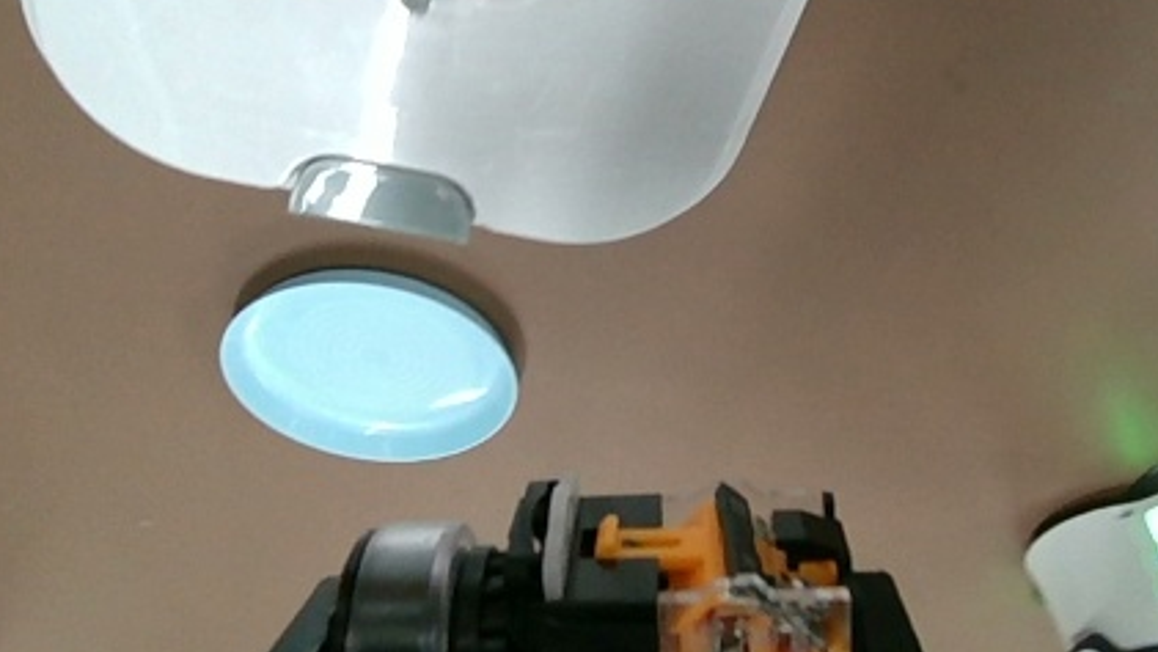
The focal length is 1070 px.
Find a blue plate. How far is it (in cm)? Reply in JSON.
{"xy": [358, 361], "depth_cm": 68.6}
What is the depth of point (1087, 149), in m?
0.57
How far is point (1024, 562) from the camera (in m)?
0.87
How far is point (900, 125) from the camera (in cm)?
56.2
